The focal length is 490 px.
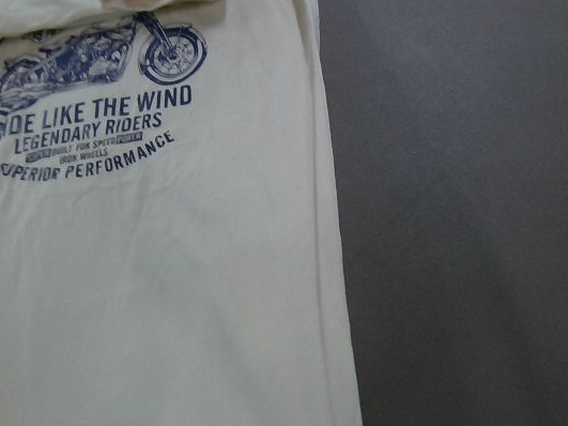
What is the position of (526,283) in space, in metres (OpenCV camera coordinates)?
(0.133, 0.038, 0.264)

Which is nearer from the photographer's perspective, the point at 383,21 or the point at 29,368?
the point at 29,368

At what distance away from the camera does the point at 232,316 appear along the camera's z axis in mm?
279

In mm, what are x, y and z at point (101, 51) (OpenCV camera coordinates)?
(-139, -123, 386)

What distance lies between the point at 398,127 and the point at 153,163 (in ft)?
0.532

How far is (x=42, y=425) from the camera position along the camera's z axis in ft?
0.919

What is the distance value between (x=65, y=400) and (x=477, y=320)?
23.5 centimetres

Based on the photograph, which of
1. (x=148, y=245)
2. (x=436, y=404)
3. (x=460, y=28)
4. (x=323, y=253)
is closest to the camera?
(x=436, y=404)

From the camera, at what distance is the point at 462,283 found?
271mm

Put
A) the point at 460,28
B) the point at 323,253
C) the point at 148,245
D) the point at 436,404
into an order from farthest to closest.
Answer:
the point at 460,28
the point at 148,245
the point at 323,253
the point at 436,404

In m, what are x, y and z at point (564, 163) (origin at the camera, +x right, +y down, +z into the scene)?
(0.165, -0.029, 0.287)

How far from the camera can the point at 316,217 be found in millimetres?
293

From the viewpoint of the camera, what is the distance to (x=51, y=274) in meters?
0.314

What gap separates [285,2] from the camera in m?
0.374

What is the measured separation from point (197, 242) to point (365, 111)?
138mm

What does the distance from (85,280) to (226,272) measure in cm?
9.1

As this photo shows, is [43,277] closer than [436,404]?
No

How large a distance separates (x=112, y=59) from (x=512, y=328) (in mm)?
330

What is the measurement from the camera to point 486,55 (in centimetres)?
32.5

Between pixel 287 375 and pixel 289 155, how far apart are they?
13.6cm

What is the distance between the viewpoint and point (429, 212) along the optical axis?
291 millimetres

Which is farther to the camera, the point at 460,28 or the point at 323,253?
the point at 460,28

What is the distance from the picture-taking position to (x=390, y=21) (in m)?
0.350
